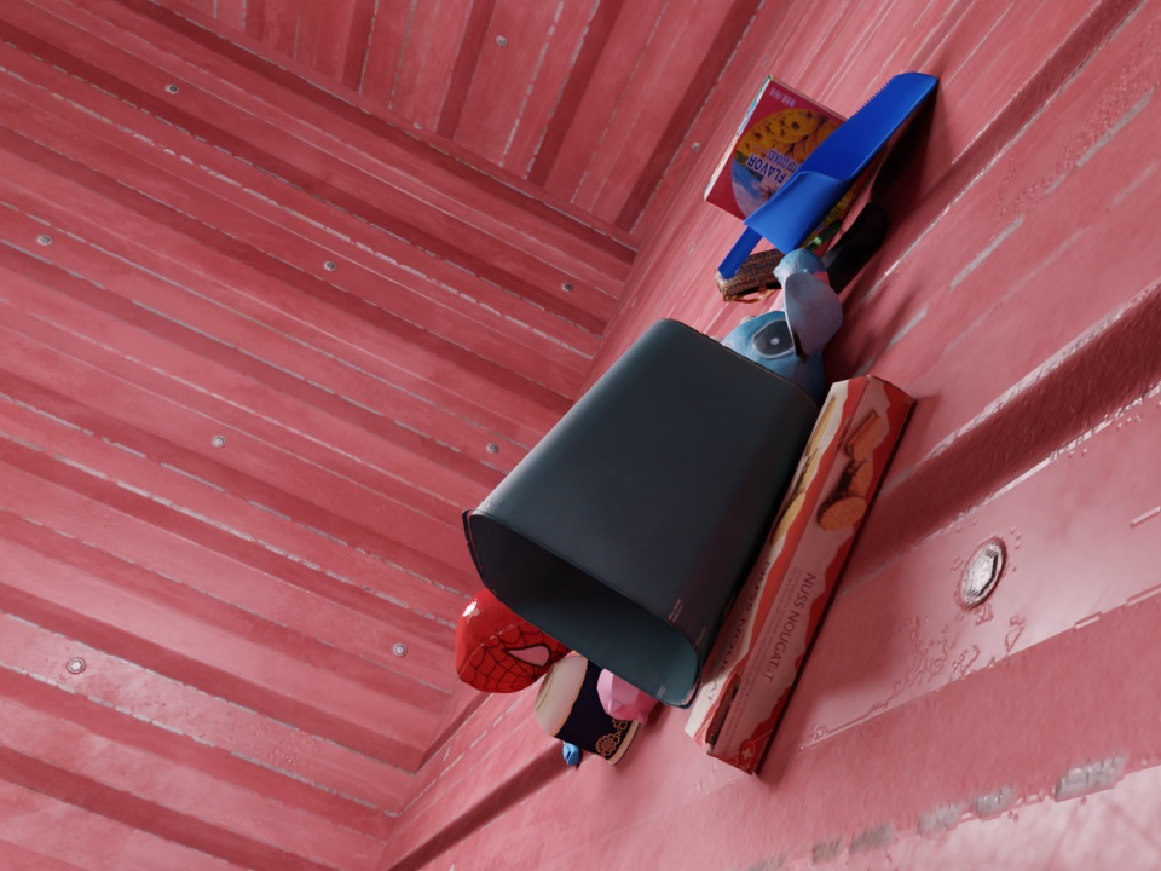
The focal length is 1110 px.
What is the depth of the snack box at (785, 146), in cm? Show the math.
Endpoints: (805, 95), (737, 220)
Actual span ≈ 15.2 cm
Span in pixels = sqrt((805 - 737)^2 + (220 - 95)^2) = 142 px
Distance from the camera = focal length * actual span / span in pixels = 1110 * 15.2 / 142 = 118.8 cm
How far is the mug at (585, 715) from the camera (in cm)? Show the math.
Endpoints: (540, 682), (632, 740)
Actual span ≈ 10.5 cm
Span in pixels = sqrt((632 - 540)^2 + (740 - 682)^2) = 109 px
Distance from the camera = focal length * actual span / span in pixels = 1110 * 10.5 / 109 = 106.9 cm
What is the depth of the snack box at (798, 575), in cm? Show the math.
Endpoints: (881, 378), (717, 759)
Actual span ≈ 28.4 cm
Span in pixels = sqrt((881 - 717)^2 + (759 - 378)^2) = 415 px
Distance from the camera = focal length * actual span / span in pixels = 1110 * 28.4 / 415 = 76.0 cm
